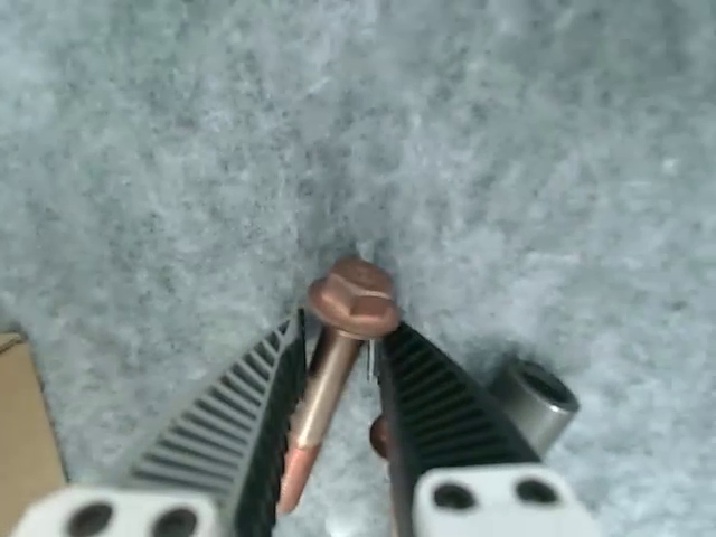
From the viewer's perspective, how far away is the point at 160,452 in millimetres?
85

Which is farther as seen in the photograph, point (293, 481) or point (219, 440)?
point (293, 481)

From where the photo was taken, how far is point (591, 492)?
0.454 ft

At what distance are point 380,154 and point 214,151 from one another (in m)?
0.035

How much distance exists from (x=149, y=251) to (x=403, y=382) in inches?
2.57

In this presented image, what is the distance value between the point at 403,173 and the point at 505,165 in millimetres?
21

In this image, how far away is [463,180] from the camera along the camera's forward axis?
106mm

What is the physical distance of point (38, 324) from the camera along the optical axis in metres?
0.128

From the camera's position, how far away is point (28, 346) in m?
0.130

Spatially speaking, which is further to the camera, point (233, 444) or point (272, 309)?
point (272, 309)

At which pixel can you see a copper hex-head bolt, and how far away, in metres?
[349,300], 0.101 metres

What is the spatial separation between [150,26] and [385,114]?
0.049 metres

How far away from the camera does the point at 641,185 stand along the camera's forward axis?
0.105 meters

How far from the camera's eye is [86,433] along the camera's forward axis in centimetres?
13.9

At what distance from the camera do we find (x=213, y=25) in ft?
0.323

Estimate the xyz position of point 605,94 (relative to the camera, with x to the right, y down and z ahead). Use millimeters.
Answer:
(49, -33, 98)

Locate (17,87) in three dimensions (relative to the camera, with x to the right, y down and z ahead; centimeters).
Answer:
(-7.0, -3.7, 10.7)

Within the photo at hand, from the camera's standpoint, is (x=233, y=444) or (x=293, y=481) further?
(x=293, y=481)
